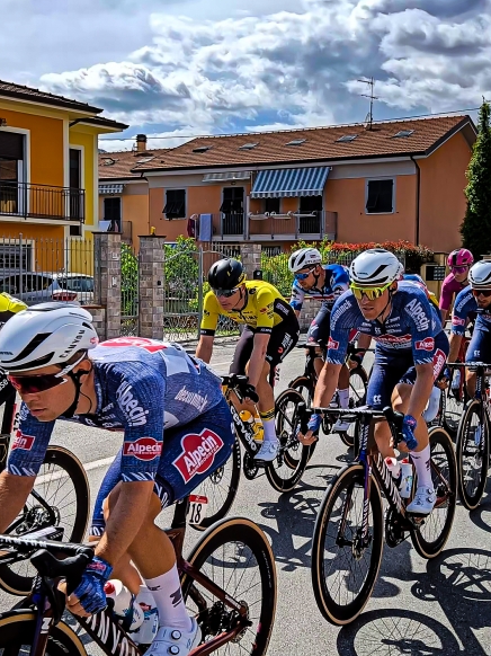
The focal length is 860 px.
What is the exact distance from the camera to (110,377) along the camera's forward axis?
118 inches

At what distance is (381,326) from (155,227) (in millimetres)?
41186

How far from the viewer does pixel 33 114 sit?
27.5 meters

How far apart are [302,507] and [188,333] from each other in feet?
49.3

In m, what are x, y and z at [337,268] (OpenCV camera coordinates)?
(0.99, -0.64, 9.31)

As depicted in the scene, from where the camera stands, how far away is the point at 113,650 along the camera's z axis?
3005mm

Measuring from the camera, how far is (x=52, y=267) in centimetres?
2647

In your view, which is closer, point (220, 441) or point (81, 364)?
point (81, 364)

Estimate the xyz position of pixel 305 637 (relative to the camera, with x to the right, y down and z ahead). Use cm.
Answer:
(31, 161, 445)

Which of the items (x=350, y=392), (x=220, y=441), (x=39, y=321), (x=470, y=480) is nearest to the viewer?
(x=39, y=321)

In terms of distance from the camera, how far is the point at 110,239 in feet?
58.3

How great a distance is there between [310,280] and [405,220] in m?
31.8

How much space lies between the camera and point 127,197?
47.8m

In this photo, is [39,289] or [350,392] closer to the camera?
[350,392]

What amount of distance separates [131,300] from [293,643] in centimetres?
1522

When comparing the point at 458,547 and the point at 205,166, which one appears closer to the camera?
the point at 458,547

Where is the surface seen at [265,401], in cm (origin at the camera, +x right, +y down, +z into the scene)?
(16, 61, 704)

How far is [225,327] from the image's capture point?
78.2ft

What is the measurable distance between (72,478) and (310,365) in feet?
12.3

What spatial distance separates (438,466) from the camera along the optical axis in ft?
19.0

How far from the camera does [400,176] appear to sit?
39.6 meters

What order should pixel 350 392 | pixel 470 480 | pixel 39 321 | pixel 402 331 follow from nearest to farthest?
pixel 39 321 < pixel 402 331 < pixel 470 480 < pixel 350 392

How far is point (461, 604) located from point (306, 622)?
952 mm
